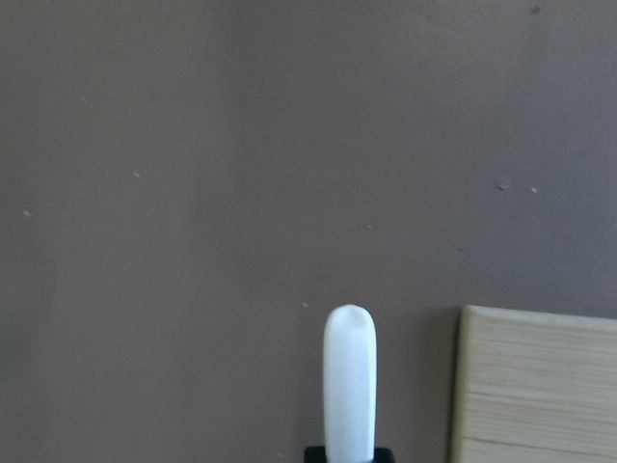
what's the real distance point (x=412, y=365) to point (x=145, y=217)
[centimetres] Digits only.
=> 17.6
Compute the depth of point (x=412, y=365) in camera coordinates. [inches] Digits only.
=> 9.6
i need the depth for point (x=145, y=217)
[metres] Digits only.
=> 0.267
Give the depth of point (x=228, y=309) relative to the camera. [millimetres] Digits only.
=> 259
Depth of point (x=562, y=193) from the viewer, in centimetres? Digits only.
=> 23.4
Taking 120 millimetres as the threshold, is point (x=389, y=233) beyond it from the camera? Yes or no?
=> Yes.
